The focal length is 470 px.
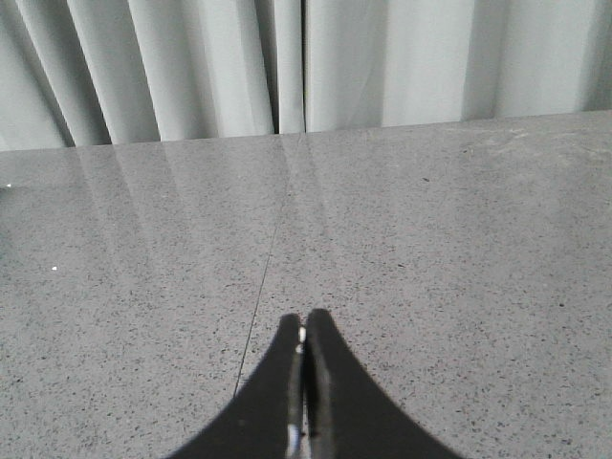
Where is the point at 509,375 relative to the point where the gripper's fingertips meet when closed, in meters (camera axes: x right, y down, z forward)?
(0.131, 0.070, 0.192)

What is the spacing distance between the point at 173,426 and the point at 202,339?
0.245ft

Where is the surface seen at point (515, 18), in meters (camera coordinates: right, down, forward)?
(0.292, -0.274, 0.651)

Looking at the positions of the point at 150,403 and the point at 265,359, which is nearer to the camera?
the point at 265,359

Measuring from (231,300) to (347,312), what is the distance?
0.100 meters

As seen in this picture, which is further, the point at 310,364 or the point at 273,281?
the point at 273,281

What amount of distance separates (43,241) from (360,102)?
0.473m

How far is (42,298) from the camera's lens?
1.427 feet

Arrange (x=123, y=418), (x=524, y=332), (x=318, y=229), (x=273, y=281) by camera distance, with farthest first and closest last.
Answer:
(x=318, y=229), (x=273, y=281), (x=524, y=332), (x=123, y=418)

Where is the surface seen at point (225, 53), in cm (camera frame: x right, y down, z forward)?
(-11.2, -23.9, 68.5)

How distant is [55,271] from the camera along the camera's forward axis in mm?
473

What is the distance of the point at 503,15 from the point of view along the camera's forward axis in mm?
650

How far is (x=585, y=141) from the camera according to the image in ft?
1.977

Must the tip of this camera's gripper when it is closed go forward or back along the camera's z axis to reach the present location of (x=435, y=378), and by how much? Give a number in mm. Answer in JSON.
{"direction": "forward", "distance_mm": 196}

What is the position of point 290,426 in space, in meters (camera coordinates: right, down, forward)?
(-0.002, 0.030, 0.069)

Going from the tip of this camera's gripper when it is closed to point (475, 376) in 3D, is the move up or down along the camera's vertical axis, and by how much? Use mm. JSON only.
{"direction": "down", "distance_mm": 71}

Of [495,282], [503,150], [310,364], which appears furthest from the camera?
[503,150]

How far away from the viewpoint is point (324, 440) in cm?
7.2

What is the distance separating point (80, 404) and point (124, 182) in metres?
0.378

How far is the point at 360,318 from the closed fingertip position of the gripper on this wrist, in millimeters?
259

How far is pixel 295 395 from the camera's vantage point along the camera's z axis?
79 mm

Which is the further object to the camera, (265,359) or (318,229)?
(318,229)

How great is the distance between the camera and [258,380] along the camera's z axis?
82 mm

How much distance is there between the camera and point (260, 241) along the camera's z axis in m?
0.479

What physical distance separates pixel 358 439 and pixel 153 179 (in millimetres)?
621

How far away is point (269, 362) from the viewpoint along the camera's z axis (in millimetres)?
88

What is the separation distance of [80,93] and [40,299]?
1.465 feet
